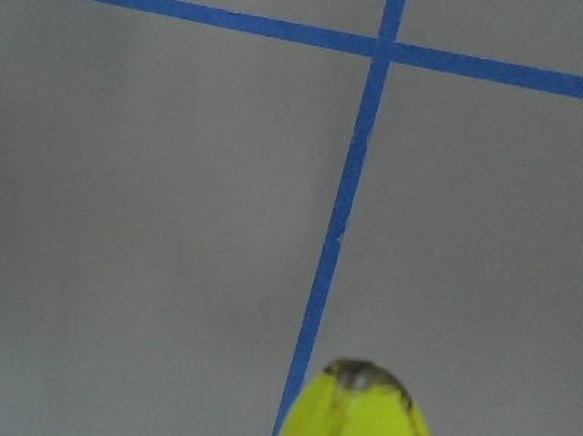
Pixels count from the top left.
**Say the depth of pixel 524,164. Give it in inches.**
About 13.3in.

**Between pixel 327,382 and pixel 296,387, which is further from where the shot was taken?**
The farther one is pixel 296,387.

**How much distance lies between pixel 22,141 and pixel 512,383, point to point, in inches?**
Approximately 13.5in.

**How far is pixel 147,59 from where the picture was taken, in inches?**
About 16.5in from the camera.

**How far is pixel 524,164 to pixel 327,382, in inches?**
Looks like 9.6in.

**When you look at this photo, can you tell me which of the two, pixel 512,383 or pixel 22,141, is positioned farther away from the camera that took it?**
That would be pixel 22,141.

